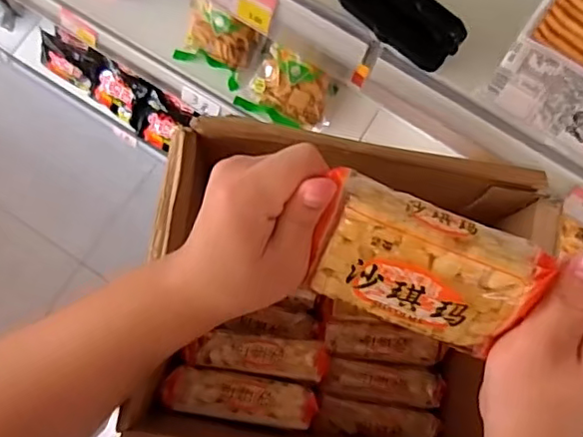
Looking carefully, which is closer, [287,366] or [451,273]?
[451,273]

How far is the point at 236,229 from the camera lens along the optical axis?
303 mm

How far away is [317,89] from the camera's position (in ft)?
2.847

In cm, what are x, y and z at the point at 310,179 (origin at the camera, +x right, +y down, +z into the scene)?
(1.0, -2.0, 29.7)

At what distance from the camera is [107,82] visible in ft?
4.531

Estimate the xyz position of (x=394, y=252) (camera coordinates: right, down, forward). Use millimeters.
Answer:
(54, 18, 308)

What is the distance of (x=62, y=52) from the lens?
1369 millimetres

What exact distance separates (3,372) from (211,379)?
0.163 meters

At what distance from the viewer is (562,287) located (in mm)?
308

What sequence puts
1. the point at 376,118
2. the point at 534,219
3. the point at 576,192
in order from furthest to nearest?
1. the point at 376,118
2. the point at 576,192
3. the point at 534,219

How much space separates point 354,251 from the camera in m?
0.316

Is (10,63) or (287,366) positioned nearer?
(287,366)

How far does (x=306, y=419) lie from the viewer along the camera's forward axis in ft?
1.555

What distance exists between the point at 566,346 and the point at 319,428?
29.7 centimetres

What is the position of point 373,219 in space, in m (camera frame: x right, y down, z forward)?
(0.042, 0.001, 0.301)

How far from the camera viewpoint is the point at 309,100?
0.877 metres

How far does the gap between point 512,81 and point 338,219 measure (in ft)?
0.807

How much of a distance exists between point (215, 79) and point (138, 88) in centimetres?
48.2

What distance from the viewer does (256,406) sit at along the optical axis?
470 mm

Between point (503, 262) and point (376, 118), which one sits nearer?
point (503, 262)

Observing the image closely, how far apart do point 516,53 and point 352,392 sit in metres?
0.329

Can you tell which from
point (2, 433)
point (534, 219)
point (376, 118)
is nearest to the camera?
point (2, 433)

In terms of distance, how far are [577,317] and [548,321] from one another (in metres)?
0.014
